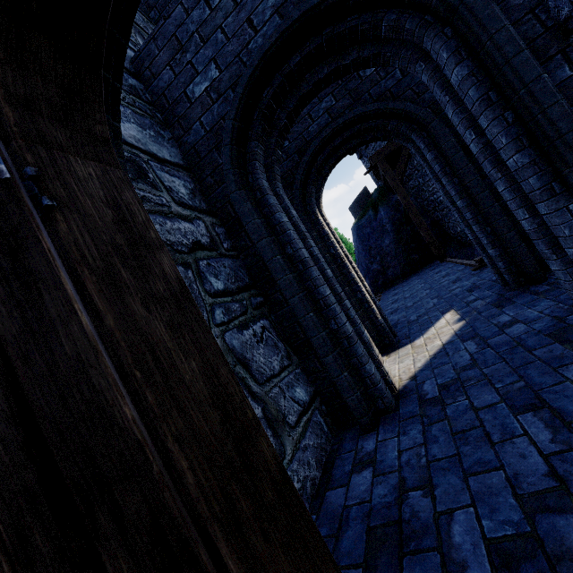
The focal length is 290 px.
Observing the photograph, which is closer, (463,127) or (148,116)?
(463,127)

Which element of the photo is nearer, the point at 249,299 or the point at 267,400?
the point at 267,400

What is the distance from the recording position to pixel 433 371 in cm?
288

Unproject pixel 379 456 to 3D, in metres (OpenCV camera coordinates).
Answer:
(0.67, 1.23, 2.08)

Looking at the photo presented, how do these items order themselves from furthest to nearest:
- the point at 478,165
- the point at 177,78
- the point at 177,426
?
the point at 478,165
the point at 177,78
the point at 177,426

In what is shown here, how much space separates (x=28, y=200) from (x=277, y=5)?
309cm

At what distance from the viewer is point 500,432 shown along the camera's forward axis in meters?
1.68

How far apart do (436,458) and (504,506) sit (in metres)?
0.49

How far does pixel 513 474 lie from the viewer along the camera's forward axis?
140 centimetres

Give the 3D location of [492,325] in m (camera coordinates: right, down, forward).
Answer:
(2.26, 0.43, 3.14)

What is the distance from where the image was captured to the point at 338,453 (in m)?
2.40

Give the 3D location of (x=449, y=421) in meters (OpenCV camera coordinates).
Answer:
(1.15, 0.95, 2.02)

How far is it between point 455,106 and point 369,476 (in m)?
3.01

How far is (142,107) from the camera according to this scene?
294 cm

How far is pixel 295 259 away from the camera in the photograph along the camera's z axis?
108 inches

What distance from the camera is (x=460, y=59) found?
212 cm

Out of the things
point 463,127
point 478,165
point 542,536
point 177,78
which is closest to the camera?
point 542,536

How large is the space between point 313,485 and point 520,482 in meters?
1.31

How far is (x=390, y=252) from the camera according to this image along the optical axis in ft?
42.1

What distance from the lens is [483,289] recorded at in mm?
4641

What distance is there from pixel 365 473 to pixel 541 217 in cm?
243

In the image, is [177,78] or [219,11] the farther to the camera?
[177,78]

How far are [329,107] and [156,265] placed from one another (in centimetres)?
452
